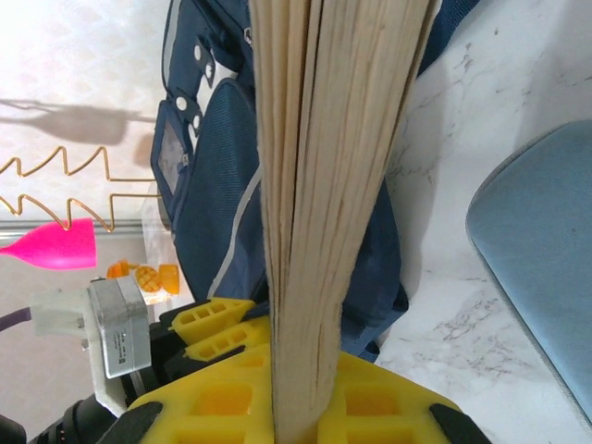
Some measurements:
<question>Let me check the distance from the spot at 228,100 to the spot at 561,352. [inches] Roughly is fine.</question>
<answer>10 in</answer>
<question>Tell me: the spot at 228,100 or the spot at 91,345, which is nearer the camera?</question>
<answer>the spot at 91,345</answer>
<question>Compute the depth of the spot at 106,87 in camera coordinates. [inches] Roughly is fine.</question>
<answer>22 in</answer>
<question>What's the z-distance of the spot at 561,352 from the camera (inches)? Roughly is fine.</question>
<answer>6 in</answer>
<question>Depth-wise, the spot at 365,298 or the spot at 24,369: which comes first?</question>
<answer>the spot at 365,298</answer>
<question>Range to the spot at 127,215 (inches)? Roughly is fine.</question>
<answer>37 in</answer>
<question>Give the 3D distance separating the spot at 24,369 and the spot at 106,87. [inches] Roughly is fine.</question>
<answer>24 in</answer>
